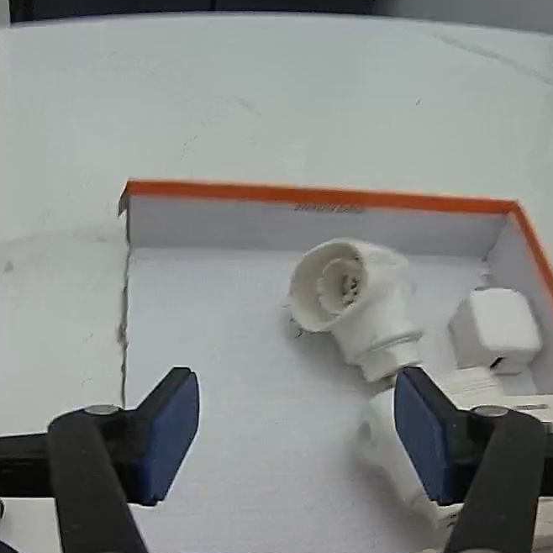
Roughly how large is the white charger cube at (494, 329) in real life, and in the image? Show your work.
True size ≈ 4.7 cm
Edge pixels: (485, 288), (505, 372)
Size in pixels = √((505 - 485)² + (372 - 288)²) = 86 px
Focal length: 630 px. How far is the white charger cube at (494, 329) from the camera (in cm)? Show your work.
Depth = focal length × true size / size in pixels = 630 × 4.7 / 86 = 34.4 cm
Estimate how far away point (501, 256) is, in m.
0.376
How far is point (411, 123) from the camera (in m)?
0.489
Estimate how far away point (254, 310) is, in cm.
33.4
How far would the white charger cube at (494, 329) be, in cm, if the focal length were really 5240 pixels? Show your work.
Depth = focal length × true size / size in pixels = 5240 × 4.7 / 86 = 286.4 cm
